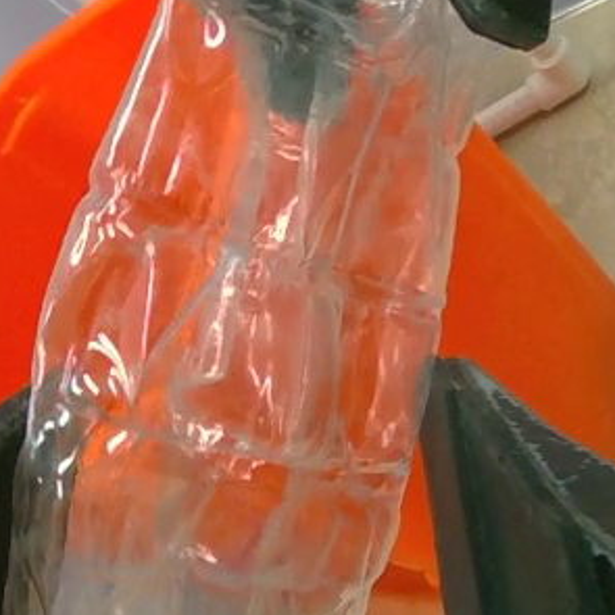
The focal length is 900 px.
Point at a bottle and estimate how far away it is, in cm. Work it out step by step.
Location: (244, 292)
Edges: (79, 208), (443, 291)
Size in pixels = √((443 − 79)² + (291 − 208)²) = 373 px
Real size ≈ 5.5 cm
Depth = focal length × real size ÷ size in pixels = 900 × 5.5 ÷ 373 = 13.3 cm
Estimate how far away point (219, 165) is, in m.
0.126
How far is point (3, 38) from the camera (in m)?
0.920
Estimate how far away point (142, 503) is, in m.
0.115
